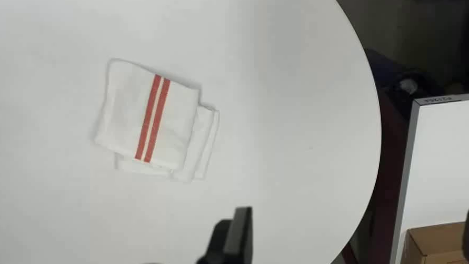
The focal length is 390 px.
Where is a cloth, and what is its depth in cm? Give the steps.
Location: (151, 104)
Endpoints: (104, 104), (193, 127)
Span in pixels = √((193 - 104)² + (127 - 104)²) = 92 px
Real span ≈ 13.6 cm
Distance = focal length · real span / span in pixels = 390 · 13.6 / 92 = 57.7 cm
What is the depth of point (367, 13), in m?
1.361
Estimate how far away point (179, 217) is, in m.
0.740
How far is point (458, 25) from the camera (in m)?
1.417
